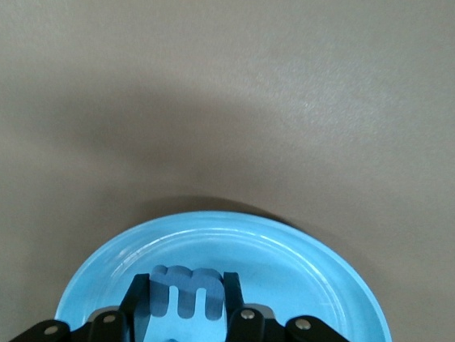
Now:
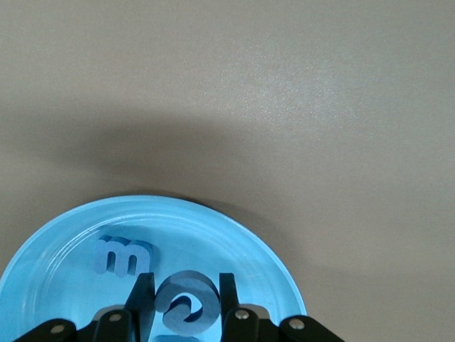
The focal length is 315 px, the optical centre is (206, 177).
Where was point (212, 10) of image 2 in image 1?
[328, 15]
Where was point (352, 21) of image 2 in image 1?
out of view
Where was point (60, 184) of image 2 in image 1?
[135, 187]
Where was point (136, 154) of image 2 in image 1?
[221, 164]
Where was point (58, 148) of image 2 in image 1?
[138, 149]
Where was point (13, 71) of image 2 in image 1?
[99, 63]
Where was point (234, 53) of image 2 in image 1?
[345, 64]
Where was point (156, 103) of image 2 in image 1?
[251, 111]
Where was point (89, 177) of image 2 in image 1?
[167, 182]
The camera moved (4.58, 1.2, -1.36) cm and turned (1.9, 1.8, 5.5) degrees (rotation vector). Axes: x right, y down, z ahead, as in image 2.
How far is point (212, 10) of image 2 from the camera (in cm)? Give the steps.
Same point in image 1: (328, 15)
Lens distortion: small
With the camera's turn undone = (328, 15) rotated by (-1.9, -1.8, -5.5) degrees = (300, 20)
Parallax in x = 300 - 212 = 88 px
Pixels from centre = 300 - 206 = 94 px
Depth = (focal length * move right - pixels from centre * move ahead) / parallax = (315 * 4.58 - 94 * (-1.36)) / 88 = (1442.7 - (-127.84)) / 88 = 1570.54 / 88 = 17.8 cm
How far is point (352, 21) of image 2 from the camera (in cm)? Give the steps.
Same point in image 1: out of view, so can't triangulate
Depth by eye: about 17.5 cm
